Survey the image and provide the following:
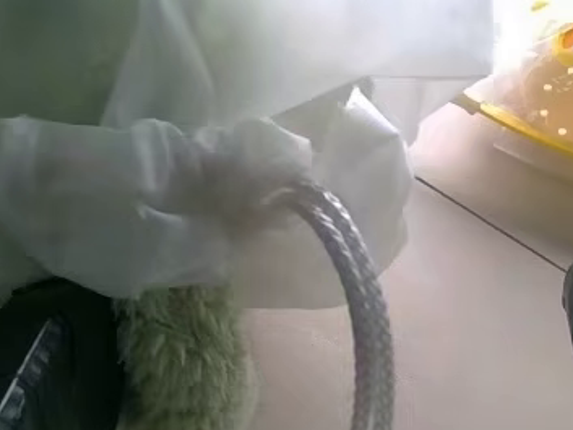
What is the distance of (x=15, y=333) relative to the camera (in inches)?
2.56

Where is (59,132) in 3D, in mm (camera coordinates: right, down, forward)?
(-26, -9, 72)

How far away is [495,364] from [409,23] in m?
0.097

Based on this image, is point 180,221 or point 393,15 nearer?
point 180,221

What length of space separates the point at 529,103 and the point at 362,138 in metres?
0.184

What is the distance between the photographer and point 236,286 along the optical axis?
8.4 cm

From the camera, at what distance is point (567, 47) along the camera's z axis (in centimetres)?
25.1

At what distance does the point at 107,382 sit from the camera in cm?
7.7

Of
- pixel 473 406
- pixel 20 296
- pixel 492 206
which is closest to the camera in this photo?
pixel 20 296

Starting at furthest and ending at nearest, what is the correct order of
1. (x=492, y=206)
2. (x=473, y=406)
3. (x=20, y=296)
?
(x=492, y=206), (x=473, y=406), (x=20, y=296)

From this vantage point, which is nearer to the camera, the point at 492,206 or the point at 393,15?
the point at 393,15

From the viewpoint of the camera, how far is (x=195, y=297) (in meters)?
0.081

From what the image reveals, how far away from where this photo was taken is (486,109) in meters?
0.256

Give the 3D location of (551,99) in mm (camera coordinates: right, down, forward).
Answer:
(104, -46, 255)

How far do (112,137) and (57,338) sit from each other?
0.075ft

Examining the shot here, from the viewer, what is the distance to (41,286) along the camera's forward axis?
7.2cm

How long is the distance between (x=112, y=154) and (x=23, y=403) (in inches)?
1.09

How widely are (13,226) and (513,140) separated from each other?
0.732 feet

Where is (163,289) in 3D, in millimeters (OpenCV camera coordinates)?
(-15, 9, 79)

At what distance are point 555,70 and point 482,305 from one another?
0.118 metres

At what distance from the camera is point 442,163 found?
0.235 metres

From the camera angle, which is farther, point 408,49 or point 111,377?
point 408,49

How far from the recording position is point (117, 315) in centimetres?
7.9
